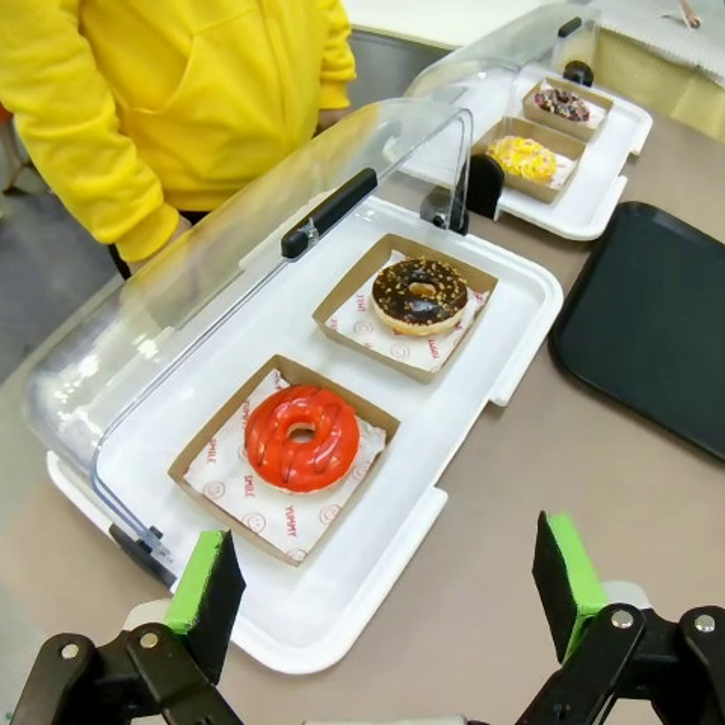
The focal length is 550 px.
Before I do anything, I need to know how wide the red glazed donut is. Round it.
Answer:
3 in
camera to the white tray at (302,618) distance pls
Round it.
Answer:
15 in
